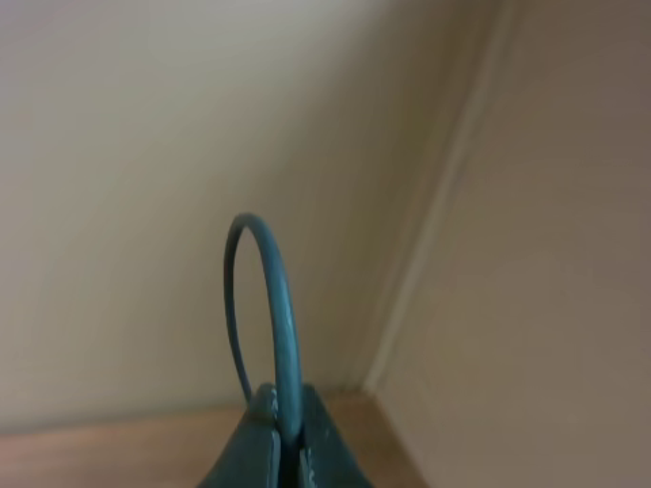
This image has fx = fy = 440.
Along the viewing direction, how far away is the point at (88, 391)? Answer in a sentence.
The camera sees the point at (88, 391) at a depth of 54.2 centimetres.

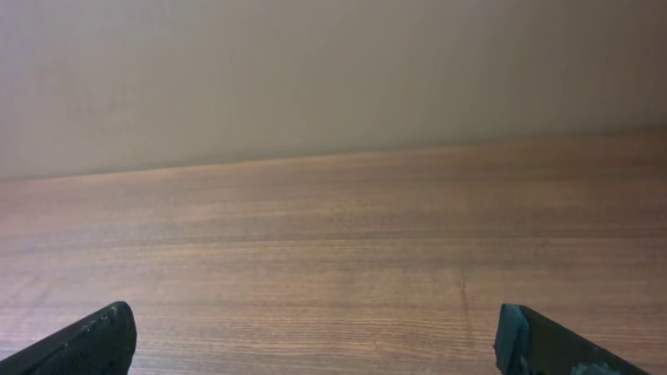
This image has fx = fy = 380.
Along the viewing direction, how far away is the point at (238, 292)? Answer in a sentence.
The camera sees the point at (238, 292) at a depth of 37.6 centimetres.

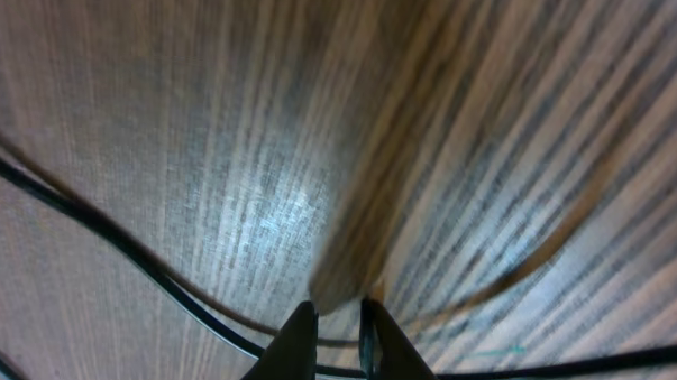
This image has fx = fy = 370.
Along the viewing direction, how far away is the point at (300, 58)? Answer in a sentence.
The camera sees the point at (300, 58) at a depth of 6.2 centimetres.

